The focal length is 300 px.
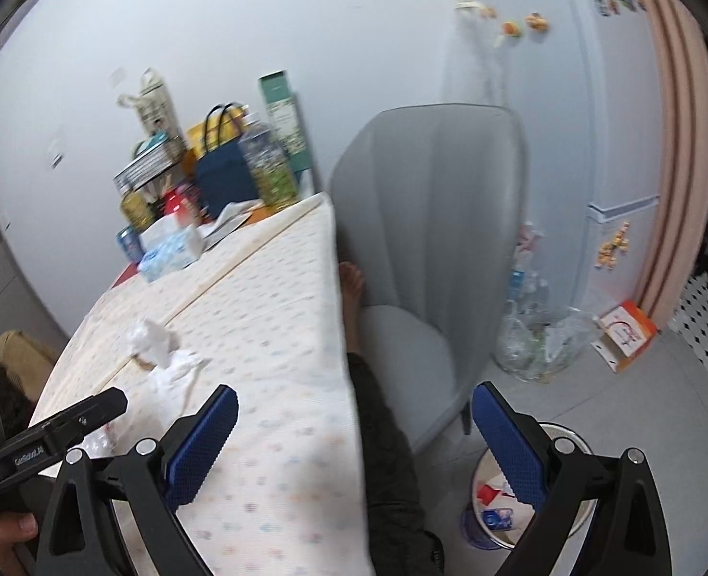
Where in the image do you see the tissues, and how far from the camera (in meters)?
(161,351), 0.290 meters

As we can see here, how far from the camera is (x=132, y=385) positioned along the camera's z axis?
296mm

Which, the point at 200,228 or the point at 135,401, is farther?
the point at 200,228

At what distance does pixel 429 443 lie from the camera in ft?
1.539

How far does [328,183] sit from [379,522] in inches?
40.04

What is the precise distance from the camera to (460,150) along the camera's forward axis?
43.4 cm

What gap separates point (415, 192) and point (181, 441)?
0.573 m

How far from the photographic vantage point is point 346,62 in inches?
30.85

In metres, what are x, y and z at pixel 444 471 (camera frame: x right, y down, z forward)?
(0.280, 0.557, 0.749)

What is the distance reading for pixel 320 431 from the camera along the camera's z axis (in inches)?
8.26

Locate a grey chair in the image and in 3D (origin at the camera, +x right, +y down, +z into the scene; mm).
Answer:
(431, 240), at (151, -94, 564)

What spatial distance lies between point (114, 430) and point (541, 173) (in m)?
1.213

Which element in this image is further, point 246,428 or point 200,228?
point 200,228

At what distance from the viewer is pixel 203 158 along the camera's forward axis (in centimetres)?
63.3

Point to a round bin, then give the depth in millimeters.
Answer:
(512,510), 457 millimeters

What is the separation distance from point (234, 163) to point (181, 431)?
0.695 m

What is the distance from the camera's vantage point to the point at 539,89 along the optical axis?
60.9 centimetres

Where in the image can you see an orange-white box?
(628, 332)

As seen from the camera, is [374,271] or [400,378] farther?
[374,271]

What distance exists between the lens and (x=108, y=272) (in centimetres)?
105.9

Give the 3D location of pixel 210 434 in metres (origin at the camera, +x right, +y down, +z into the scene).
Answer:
(-0.048, 0.048, 0.081)
